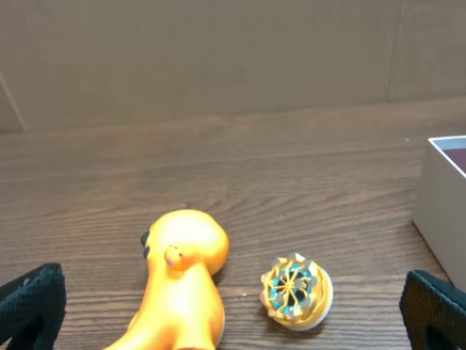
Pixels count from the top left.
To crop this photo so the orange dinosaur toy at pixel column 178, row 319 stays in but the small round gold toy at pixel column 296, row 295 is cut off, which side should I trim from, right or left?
right

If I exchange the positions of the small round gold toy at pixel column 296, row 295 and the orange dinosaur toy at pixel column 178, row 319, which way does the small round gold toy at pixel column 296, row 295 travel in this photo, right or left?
left

